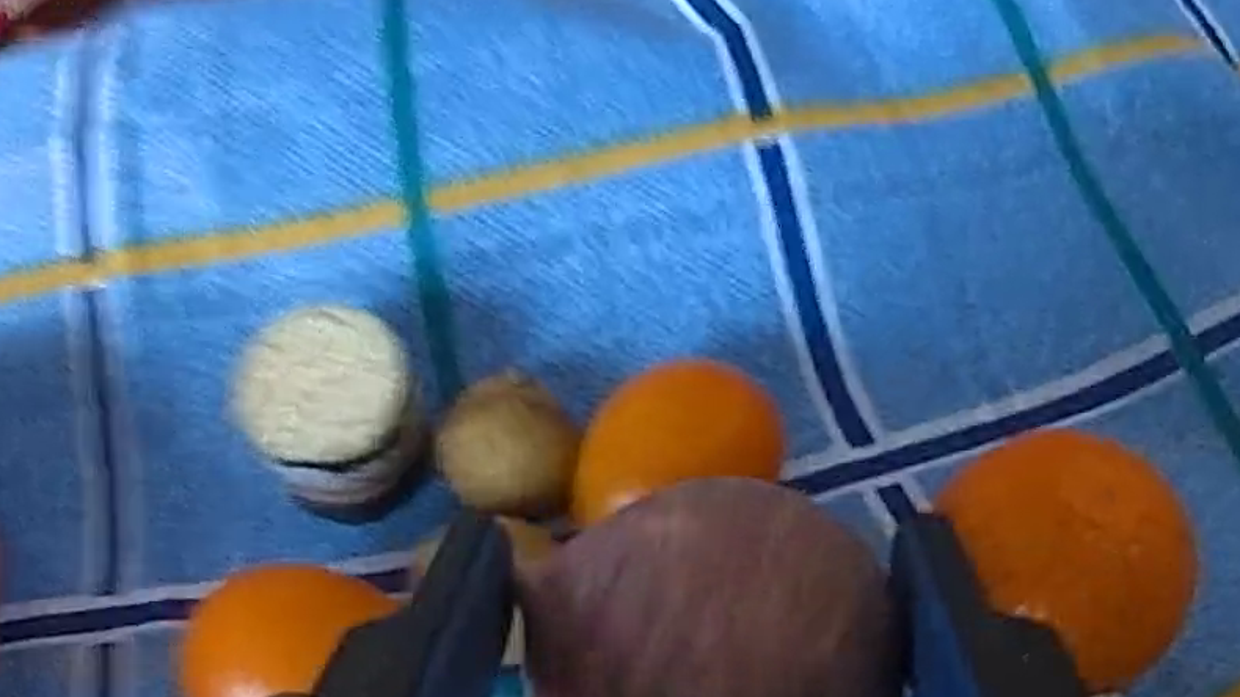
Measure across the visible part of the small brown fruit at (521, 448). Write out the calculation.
True span ≈ 2.7 cm
Edges: (434, 433), (578, 459)
Span in pixels = √((578 − 434)² + (459 − 433)²) = 146 px
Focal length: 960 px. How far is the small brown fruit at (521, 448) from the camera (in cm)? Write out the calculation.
Depth = focal length × true span / span in pixels = 960 × 2.7 / 146 = 17.8 cm
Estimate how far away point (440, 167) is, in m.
0.204
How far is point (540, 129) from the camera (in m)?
0.209
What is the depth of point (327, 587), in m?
0.134
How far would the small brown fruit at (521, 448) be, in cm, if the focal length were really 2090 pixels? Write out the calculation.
Depth = focal length × true span / span in pixels = 2090 × 2.7 / 146 = 38.7 cm
